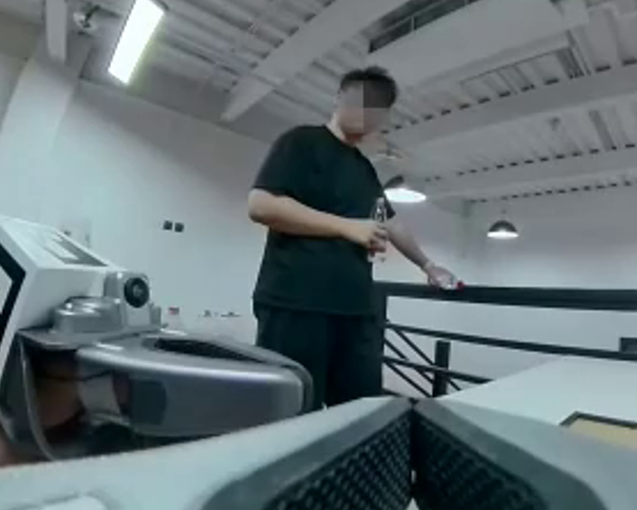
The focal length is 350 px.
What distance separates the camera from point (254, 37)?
2.83 metres

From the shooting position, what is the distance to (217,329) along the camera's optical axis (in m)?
3.83

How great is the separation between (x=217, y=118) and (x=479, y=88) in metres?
2.87

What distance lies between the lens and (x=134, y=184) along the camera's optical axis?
3.46m

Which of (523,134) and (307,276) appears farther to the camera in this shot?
(523,134)

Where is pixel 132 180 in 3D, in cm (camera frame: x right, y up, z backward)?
(-190.5, 70.8, -345.0)

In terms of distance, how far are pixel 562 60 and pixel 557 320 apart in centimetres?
430.7

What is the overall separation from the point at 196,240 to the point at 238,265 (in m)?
0.53

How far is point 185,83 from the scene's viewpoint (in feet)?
11.88

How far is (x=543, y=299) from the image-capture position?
3.728 feet

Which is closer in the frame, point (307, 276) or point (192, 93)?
point (307, 276)

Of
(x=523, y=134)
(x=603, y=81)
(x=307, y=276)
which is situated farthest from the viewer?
(x=523, y=134)

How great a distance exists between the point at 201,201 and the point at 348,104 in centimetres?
296.1

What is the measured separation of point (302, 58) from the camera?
265.6 centimetres

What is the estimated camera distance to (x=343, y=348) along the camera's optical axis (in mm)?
1198

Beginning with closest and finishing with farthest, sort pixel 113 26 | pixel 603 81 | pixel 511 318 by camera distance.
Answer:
pixel 603 81
pixel 113 26
pixel 511 318

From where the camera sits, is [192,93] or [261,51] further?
[192,93]

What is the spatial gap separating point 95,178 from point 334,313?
323.3 centimetres

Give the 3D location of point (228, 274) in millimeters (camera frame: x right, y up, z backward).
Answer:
(-986, -218, -3927)

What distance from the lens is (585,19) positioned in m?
1.40

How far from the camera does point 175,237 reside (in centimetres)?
366.2

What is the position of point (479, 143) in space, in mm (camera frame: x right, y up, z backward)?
(2045, 1455, -4005)

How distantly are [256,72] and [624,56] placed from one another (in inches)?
134.03
